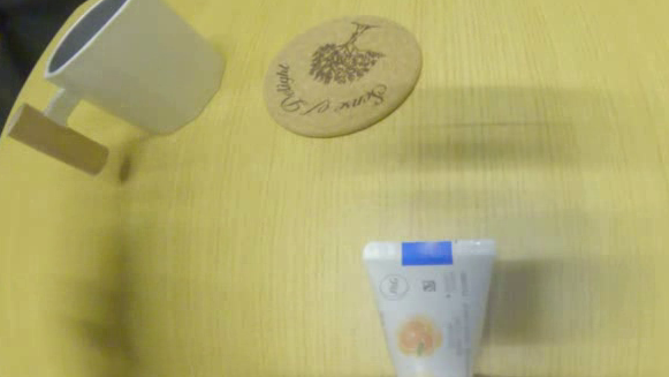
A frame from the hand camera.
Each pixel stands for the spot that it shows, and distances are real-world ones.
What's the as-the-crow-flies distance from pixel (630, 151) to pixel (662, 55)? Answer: 94 mm
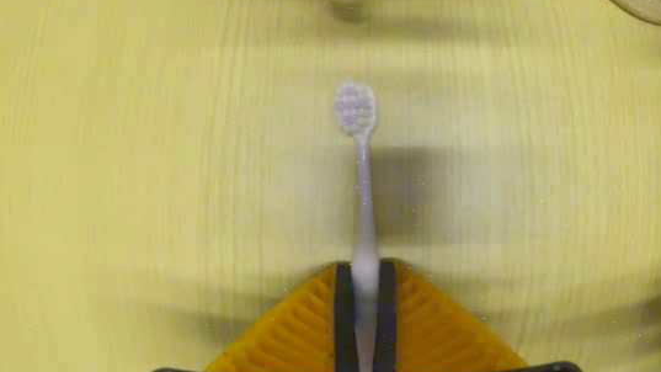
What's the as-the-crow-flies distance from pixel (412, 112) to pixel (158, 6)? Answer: 138 mm
